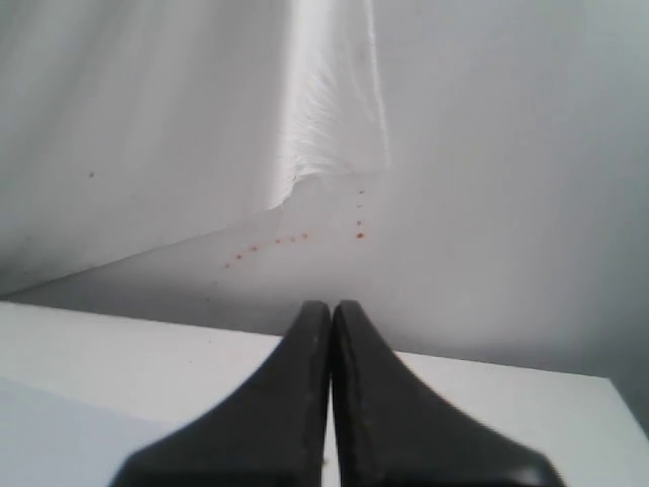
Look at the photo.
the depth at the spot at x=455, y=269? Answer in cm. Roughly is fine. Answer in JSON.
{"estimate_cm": 71}
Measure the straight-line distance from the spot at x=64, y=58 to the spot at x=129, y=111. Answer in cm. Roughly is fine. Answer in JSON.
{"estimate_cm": 12}
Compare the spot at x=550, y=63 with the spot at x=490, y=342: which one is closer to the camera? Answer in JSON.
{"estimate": "spot at x=550, y=63"}
